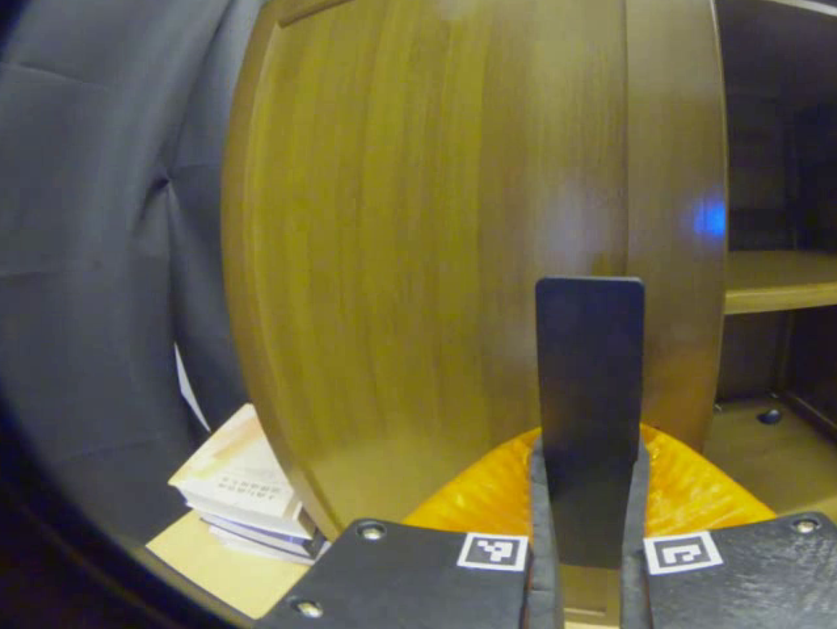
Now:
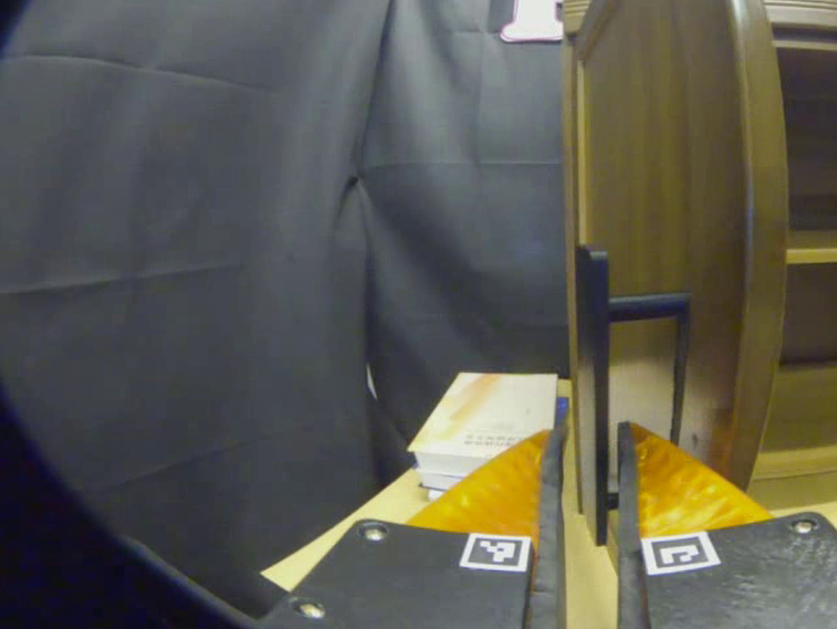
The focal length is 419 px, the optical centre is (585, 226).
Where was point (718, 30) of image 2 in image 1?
moved
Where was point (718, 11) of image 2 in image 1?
moved
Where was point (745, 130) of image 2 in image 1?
moved
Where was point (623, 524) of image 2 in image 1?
on the gripper
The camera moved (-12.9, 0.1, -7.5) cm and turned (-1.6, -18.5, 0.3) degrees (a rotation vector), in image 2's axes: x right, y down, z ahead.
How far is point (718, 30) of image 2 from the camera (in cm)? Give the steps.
Match in image 1: it moved, so can't triangulate
Depth ≈ 10.4 cm
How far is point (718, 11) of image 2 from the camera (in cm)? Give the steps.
Match in image 1: it moved, so can't triangulate
Depth ≈ 10.2 cm
